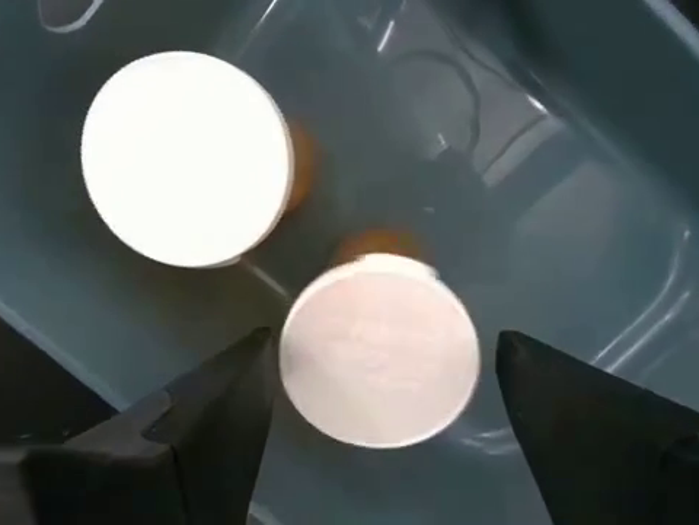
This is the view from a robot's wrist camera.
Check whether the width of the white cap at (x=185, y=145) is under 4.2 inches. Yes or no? yes
